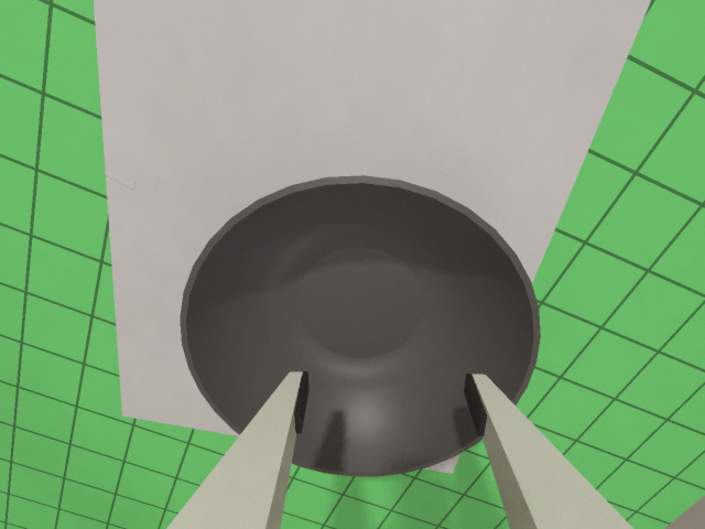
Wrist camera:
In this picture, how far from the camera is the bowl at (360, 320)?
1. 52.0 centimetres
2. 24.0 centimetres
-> 2
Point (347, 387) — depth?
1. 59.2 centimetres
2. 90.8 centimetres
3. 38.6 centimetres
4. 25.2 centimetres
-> 4
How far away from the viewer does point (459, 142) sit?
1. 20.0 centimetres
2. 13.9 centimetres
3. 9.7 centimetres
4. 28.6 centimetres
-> 1
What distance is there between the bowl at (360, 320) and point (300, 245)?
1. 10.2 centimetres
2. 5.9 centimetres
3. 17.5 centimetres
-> 2
